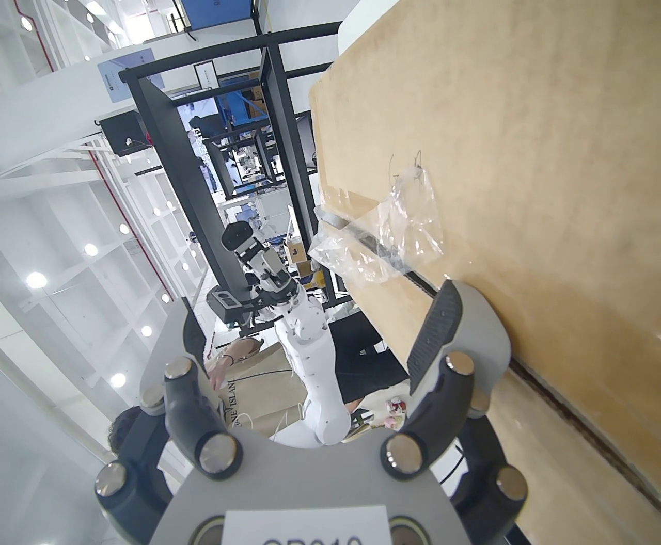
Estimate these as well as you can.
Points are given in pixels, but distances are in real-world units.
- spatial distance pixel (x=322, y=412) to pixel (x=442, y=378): 0.5 m
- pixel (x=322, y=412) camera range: 0.5 m
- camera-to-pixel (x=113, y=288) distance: 4.1 m
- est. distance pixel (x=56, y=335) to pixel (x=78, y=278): 0.9 m
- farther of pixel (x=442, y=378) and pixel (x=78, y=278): pixel (x=78, y=278)
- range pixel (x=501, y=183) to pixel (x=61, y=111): 4.5 m
